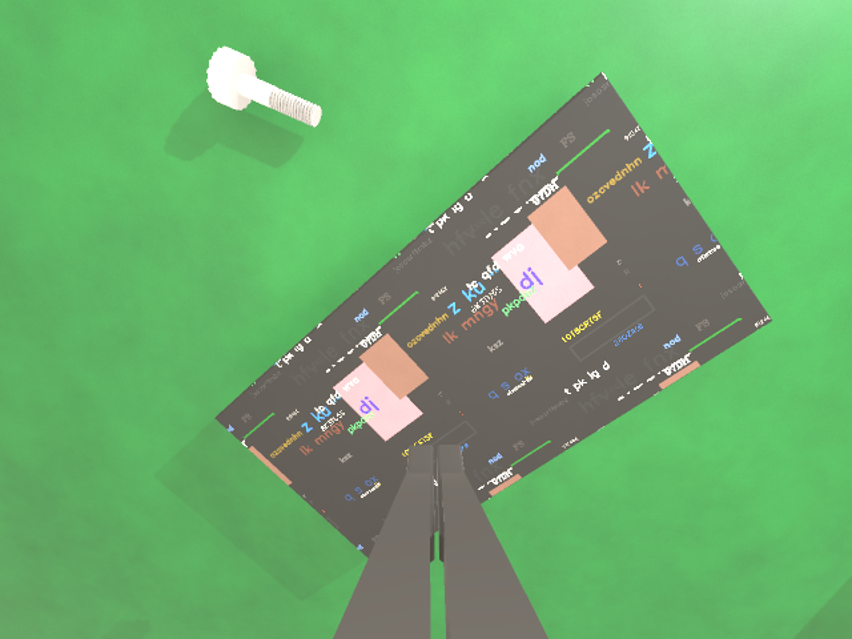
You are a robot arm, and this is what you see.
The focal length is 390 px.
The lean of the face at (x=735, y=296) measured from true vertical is 90 deg.
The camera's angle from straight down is 18 deg.
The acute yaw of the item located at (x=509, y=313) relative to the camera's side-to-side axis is 41 deg.
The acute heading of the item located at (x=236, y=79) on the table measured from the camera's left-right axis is 23 deg.
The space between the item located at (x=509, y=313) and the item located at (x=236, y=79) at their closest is 7.1 centimetres.
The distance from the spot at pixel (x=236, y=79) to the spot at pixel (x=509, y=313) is 16.5 centimetres.
